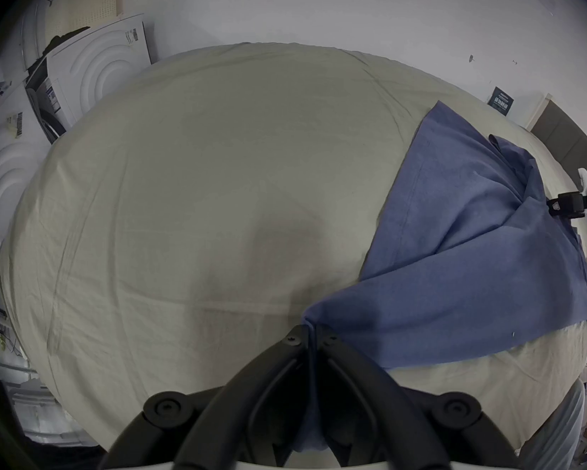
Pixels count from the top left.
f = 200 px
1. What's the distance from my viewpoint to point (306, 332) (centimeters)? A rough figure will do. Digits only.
10
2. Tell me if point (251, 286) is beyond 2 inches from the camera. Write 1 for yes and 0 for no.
1
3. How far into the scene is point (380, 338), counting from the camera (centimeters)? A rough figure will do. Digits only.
11
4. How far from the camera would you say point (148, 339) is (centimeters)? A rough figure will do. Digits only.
10
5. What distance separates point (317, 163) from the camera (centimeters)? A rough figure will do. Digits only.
17
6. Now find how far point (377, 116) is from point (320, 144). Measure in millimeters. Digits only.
112
